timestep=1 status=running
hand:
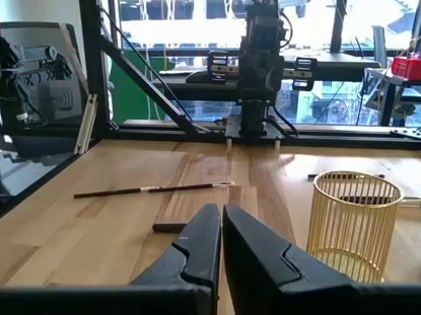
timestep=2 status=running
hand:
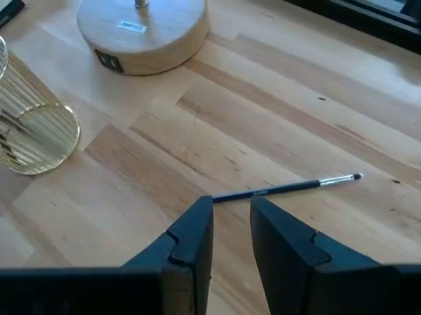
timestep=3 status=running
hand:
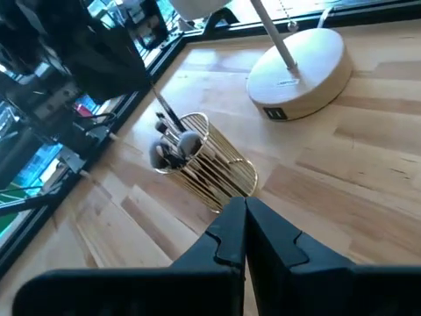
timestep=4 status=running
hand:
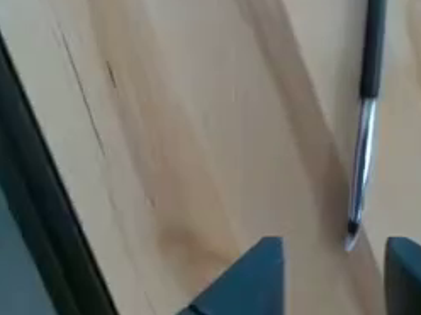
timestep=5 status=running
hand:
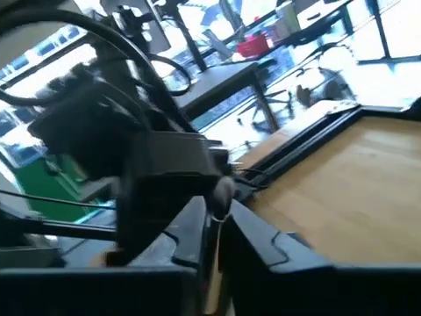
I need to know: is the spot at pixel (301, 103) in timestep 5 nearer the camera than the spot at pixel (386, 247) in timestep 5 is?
No.
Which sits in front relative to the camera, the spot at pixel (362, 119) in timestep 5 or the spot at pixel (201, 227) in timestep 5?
The spot at pixel (201, 227) in timestep 5 is in front.
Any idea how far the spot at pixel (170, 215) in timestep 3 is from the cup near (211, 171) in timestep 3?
I get 0.14 m.
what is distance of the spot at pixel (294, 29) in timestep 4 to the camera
0.19 m.
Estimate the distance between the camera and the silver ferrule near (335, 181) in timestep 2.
Its depth is about 0.25 m.
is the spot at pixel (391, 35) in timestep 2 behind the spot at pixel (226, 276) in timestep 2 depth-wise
Yes.
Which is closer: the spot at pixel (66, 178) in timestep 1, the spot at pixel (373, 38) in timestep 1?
The spot at pixel (66, 178) in timestep 1 is nearer the lens.
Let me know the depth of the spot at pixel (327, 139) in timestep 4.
Approximately 0.19 m.
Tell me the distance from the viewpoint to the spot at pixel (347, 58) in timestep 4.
Looks like 0.19 m.
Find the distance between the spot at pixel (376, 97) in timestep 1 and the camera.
Roughly 2.93 m.
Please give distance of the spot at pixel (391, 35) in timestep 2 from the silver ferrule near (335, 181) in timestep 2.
Roughly 0.18 m.
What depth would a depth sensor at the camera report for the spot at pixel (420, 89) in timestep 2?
Looks like 0.28 m.
